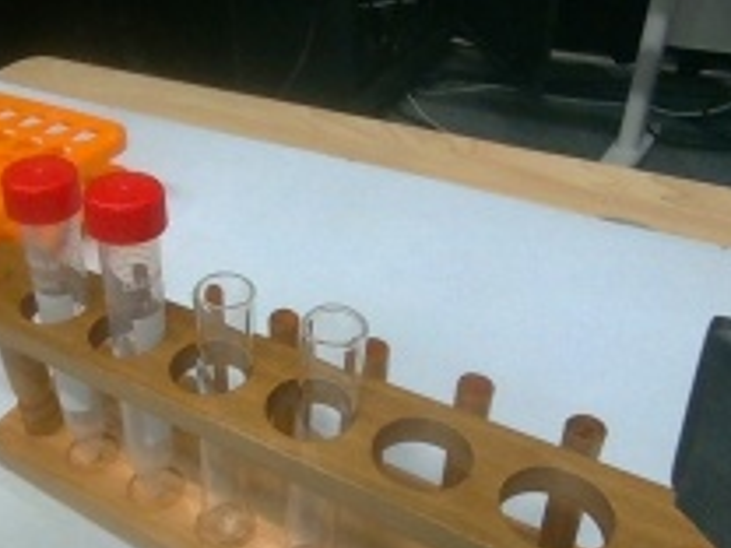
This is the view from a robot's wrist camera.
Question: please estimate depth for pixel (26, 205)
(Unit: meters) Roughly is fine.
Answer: 0.19

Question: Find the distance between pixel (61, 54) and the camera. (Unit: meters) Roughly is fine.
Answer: 1.59

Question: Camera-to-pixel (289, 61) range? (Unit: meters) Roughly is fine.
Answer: 1.64

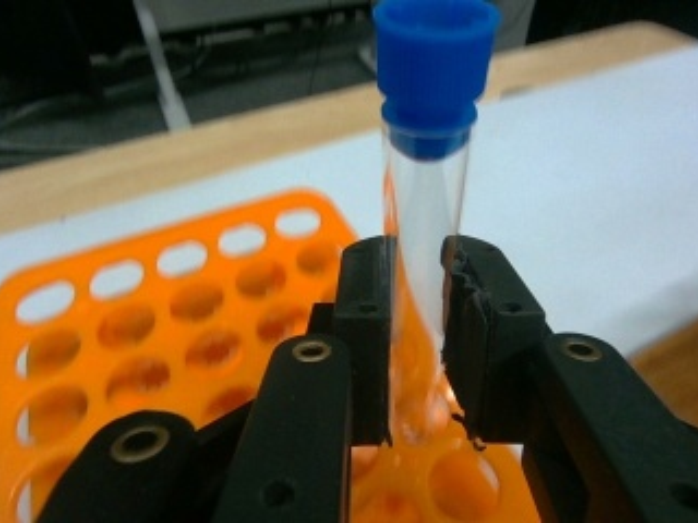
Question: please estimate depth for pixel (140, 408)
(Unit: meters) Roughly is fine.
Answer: 0.14

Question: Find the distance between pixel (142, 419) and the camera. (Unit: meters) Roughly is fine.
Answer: 0.06

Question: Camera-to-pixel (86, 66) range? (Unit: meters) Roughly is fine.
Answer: 1.33

